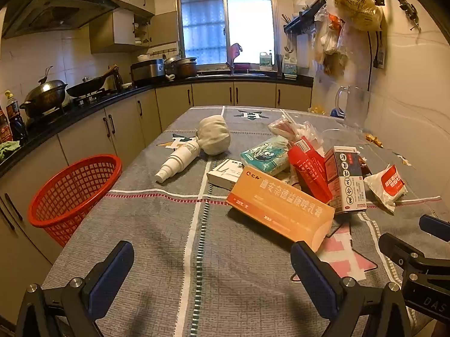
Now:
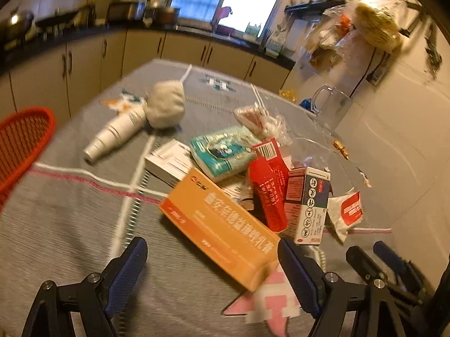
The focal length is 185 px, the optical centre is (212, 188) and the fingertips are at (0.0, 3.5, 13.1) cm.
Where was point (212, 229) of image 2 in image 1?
[270, 207]
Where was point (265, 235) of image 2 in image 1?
[313, 202]
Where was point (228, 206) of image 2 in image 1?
[279, 186]
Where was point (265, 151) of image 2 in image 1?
[299, 146]
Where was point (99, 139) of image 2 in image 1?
[166, 165]
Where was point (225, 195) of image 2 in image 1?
[274, 179]
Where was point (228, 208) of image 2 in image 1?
[279, 188]
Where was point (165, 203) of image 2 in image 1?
[230, 196]
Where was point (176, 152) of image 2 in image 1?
[230, 166]
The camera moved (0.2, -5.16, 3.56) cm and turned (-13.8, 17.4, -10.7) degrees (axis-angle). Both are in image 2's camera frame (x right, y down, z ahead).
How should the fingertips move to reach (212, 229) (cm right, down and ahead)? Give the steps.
In image 1: (270, 207)
Lens distortion: small
With the camera's turn undone = (270, 207) rotated by (13.8, -17.4, 10.7) degrees = (212, 167)
Disparity in y = 167 − 229 = -62 px
Pixels from centre = 167 − 188 = -21 px
Depth = (focal length × move down − pixels from centre × move ahead) / disparity = (185 × (-5.16) − (-21) × 3.56) / (-62) = (-954.6 − (-74.76)) / (-62) = -879.84 / (-62) = 14.2 cm
Right of the camera ≈ 0.0 cm
Down from the camera ≈ 3.3 cm
From the fingertips = (right, down, depth) − fingertips = (0.0, 3.3, 14.2) − (0.0, 3.5, 13.1) = (0.0, -0.2, 1.1) cm
If I closed now, would that point be between the fingertips? maybe
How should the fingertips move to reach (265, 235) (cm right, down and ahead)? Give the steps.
In image 1: (313, 202)
Lens distortion: large, but it mostly cancels out here
With the camera's turn undone = (313, 202) rotated by (13.8, -17.4, 10.7) degrees = (249, 170)
Disparity in y = 170 − 235 = -65 px
Pixels from centre = 170 − 188 = -18 px
Depth = (focal length × move down − pixels from centre × move ahead) / disparity = (185 × (-5.16) − (-18) × 3.56) / (-65) = (-954.6 − (-64.08)) / (-65) = -890.52 / (-65) = 13.7 cm
Right of the camera ≈ 4.1 cm
Down from the camera ≈ 3.7 cm
From the fingertips = (right, down, depth) − fingertips = (4.1, 3.7, 13.7) − (0.0, 3.5, 13.1) = (4.1, 0.2, 0.6) cm
If I closed now, would that point be between the fingertips? maybe
